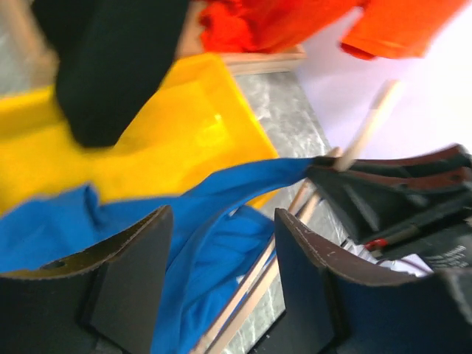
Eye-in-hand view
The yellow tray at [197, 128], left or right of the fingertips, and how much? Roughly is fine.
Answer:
left: 2 inches
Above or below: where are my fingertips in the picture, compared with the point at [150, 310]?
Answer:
above
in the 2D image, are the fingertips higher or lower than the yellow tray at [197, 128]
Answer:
lower
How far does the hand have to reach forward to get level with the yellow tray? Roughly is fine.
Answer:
11 inches
